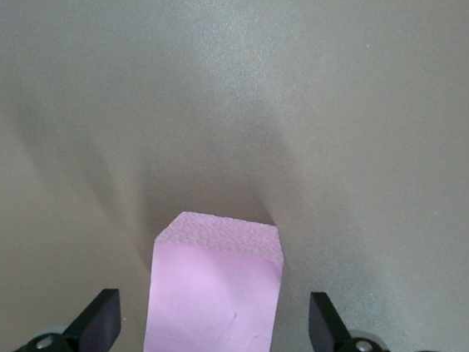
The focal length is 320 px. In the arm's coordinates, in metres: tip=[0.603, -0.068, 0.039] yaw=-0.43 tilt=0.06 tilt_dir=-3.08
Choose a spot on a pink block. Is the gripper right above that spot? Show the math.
Pink block: pixel (217, 266)
Where the gripper would land: (215, 308)
Gap right in the picture ≈ 0.003 m
Gap up in the picture ≈ 0.028 m
Picture right, in the arm's axes = (cos(yaw), sin(yaw)) = (cos(-0.43), sin(-0.43)) = (0.909, -0.417)
Picture up, in the arm's axes = (-sin(yaw), cos(yaw)) = (0.417, 0.909)
Move = gap right · picture right + gap up · picture up = 0.003 · (0.909, -0.417) + 0.028 · (0.417, 0.909) = (0.014, 0.024) m
Target = tip + move = (0.603, -0.068) + (0.014, 0.024) = (0.617, -0.044) m
Length of the move = √(0.014² + 0.024²) = 0.028 m
Lined up (within 0.02 m)? 0.028 ≥ 0.02, so no
